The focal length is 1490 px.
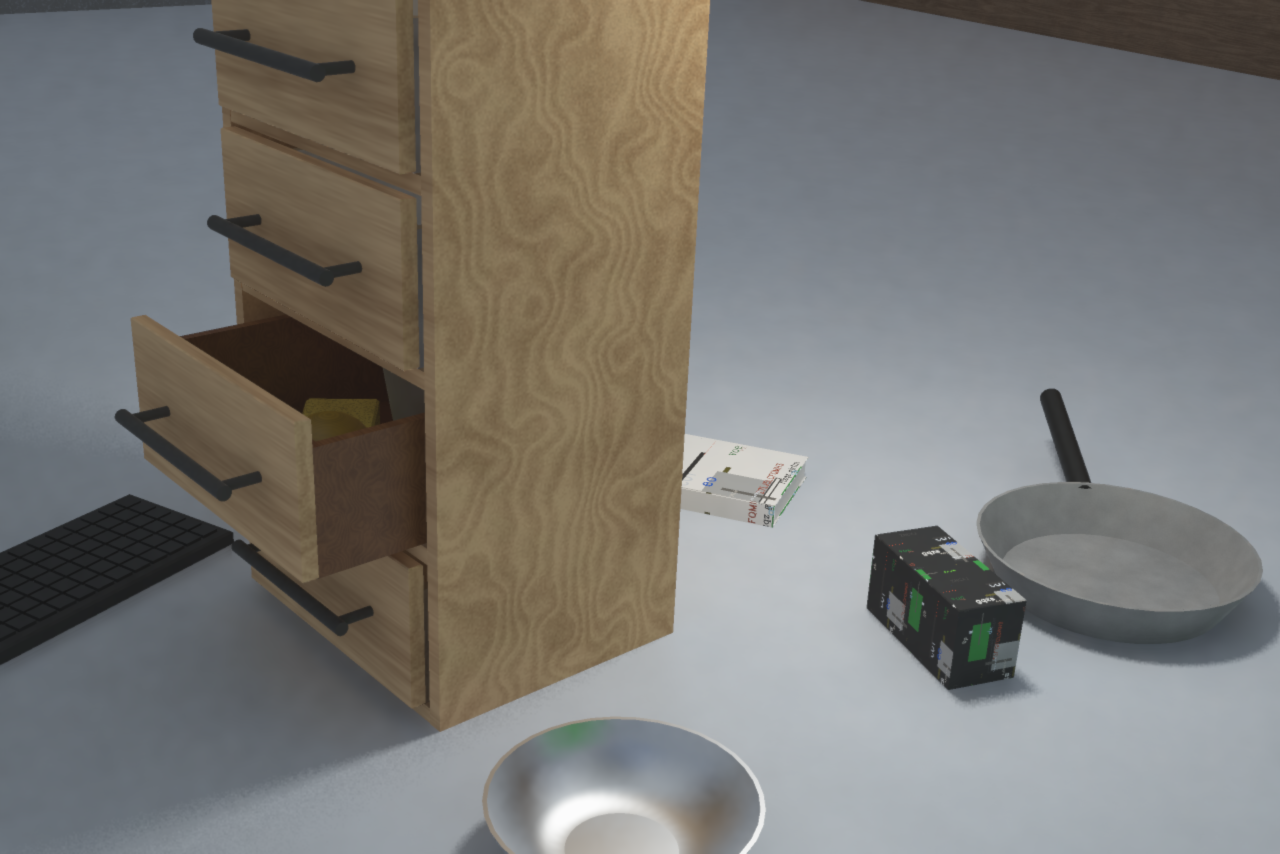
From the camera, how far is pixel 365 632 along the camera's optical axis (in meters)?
1.10

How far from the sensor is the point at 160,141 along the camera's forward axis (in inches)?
106.84

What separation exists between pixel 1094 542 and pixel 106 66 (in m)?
2.71

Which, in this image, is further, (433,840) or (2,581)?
(2,581)

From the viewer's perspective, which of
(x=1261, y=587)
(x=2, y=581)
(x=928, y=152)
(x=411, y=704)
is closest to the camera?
(x=411, y=704)

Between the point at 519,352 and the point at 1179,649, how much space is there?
61.2cm

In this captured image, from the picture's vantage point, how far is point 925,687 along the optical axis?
1.16 metres

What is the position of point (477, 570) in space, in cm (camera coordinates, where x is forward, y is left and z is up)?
(104.7, 11.4, -10.1)

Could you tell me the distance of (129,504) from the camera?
1.35m

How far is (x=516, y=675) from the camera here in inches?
43.61

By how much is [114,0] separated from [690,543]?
11.172 feet

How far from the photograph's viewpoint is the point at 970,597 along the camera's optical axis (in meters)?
1.14

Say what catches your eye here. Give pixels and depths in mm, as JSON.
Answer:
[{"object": "box", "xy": [945, 606], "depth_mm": 1141}]

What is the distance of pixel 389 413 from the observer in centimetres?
123.4

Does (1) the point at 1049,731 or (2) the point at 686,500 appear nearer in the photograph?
(1) the point at 1049,731

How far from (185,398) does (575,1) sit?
1.276ft

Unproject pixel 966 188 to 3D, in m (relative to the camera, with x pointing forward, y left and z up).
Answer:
(2.640, -0.578, 0.422)

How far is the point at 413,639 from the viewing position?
1054 mm
